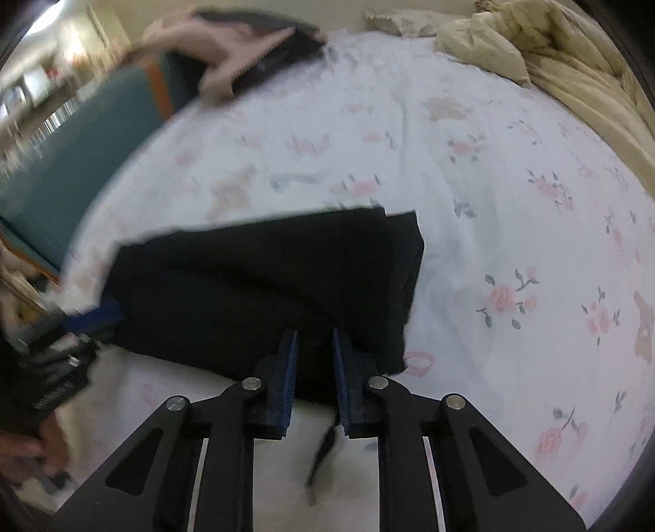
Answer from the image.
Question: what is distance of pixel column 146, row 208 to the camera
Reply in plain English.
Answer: The camera sees pixel column 146, row 208 at a depth of 25.0cm.

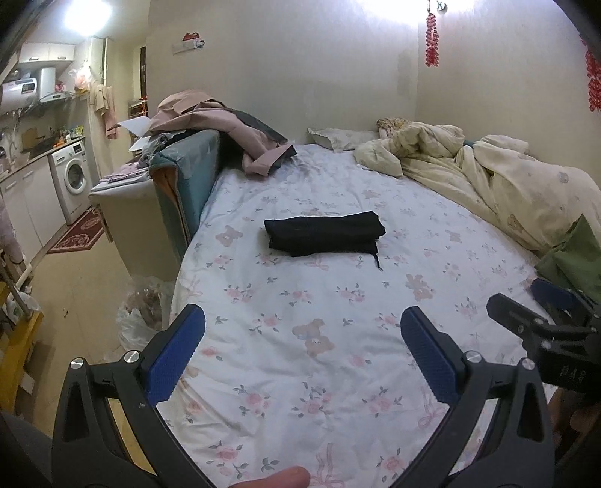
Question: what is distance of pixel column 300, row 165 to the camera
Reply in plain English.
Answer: The camera sees pixel column 300, row 165 at a depth of 99.1cm.

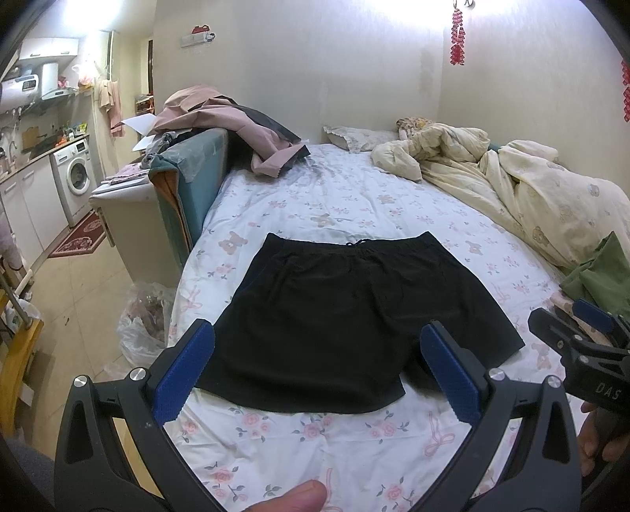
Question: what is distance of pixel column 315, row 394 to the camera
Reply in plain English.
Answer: The camera sees pixel column 315, row 394 at a depth of 24.7cm.

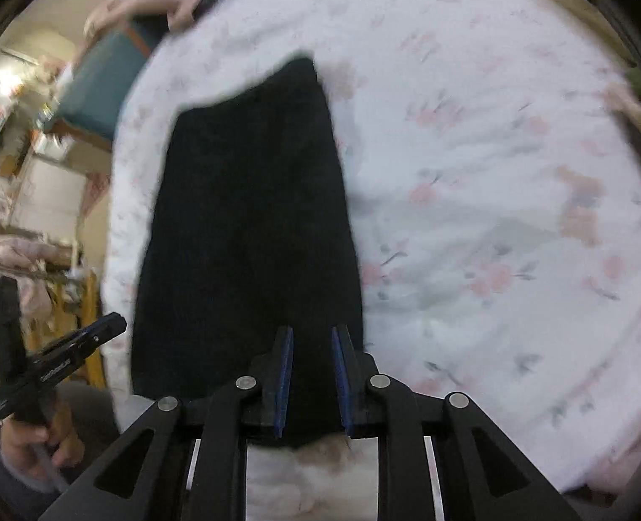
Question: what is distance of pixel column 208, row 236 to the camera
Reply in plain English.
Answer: The camera sees pixel column 208, row 236 at a depth of 20.7cm.

